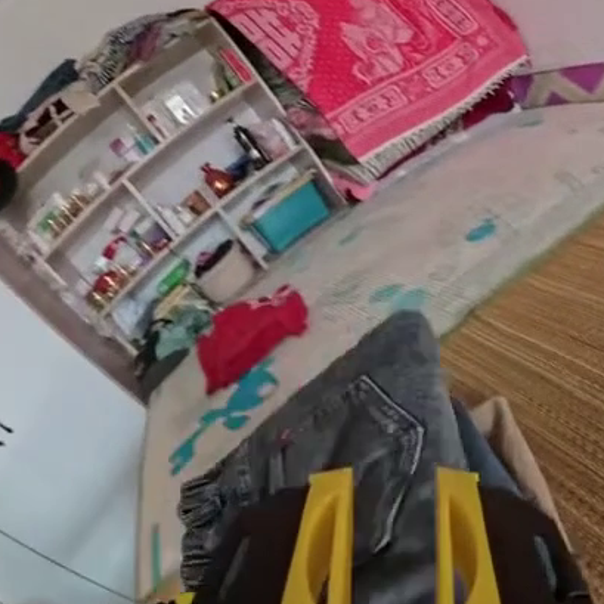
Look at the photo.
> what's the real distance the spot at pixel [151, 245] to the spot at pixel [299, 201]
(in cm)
Roughly 81.7 cm.
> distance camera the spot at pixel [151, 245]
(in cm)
Roughly 232.8 cm.
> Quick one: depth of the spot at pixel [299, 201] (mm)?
Roughly 2406 mm.
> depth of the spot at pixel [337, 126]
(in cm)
Roughly 197.5 cm.
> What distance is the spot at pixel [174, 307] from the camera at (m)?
Roughly 2.282 m.
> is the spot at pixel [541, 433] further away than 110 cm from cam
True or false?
False.
